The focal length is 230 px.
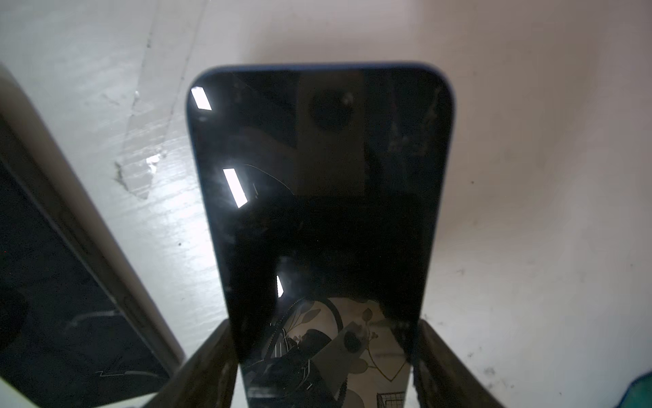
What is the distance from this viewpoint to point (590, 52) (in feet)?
0.302

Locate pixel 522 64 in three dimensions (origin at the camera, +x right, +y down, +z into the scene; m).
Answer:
(0.079, -0.052, 0.090)

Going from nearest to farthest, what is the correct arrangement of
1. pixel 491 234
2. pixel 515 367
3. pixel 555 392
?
pixel 491 234 < pixel 515 367 < pixel 555 392

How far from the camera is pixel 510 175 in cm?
10.9

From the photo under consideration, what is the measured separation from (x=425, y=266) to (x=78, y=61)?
134mm

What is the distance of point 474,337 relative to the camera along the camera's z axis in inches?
5.97

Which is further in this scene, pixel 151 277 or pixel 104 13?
pixel 151 277

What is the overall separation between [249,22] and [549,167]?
14.4 cm

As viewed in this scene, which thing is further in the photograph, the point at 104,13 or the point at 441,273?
the point at 441,273

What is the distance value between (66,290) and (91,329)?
0.073 feet

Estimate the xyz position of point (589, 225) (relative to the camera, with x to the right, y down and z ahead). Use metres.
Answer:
(0.149, 0.012, 0.127)

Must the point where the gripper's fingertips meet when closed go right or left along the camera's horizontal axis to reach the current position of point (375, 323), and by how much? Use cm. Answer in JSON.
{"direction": "right", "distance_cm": 2.1}

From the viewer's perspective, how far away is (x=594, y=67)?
9.5 centimetres

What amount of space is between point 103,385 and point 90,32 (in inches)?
5.96

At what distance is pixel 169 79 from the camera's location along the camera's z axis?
7.7 cm

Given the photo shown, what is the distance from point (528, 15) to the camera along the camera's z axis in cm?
8.4

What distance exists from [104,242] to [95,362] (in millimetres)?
62

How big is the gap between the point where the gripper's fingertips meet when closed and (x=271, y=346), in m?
0.026

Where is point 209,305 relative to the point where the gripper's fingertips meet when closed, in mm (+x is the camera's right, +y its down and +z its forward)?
(-58, -2, 20)

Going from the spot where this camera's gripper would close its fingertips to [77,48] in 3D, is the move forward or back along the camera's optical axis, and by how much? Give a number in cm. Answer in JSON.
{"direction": "back", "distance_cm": 2.4}

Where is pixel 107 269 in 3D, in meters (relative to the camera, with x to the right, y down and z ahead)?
(-0.092, 0.026, 0.095)

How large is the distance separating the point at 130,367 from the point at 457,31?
0.202m

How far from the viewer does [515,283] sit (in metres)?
0.137

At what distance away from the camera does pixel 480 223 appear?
4.61 inches

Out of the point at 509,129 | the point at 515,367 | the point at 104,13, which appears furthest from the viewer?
the point at 515,367

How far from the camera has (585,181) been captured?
11.6 centimetres
